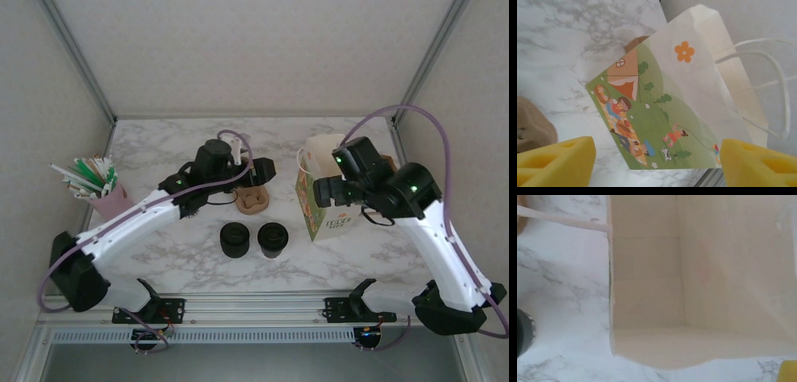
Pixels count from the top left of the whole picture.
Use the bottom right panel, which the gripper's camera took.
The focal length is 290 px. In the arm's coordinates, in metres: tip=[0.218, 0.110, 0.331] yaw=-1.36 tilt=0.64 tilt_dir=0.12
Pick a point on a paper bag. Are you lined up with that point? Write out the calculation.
Paper bag: at (709, 232)
Spot straight below the gripper: (630, 352)
Offset right in the image: about 0.091 m
Offset up in the image: about 0.115 m
Image right, in the arm's axes = (cos(yaw), sin(yaw)) = (cos(-1.36), sin(-1.36)) = (0.209, -0.978)
Image up, in the arm's axes = (-sin(yaw), cos(yaw)) = (0.978, 0.209)
Move = offset right * image right + offset up * image up = 0.091 * (0.209, -0.978) + 0.115 * (0.978, 0.209) = (0.131, -0.065) m
Goal = tip + move = (0.218, 0.110) + (0.131, -0.065) = (0.349, 0.045) m
Distance to move = sqrt(0.131^2 + (-0.065)^2) = 0.146 m
Lined up (within 0.02 m)? 0.146 >= 0.02, so no
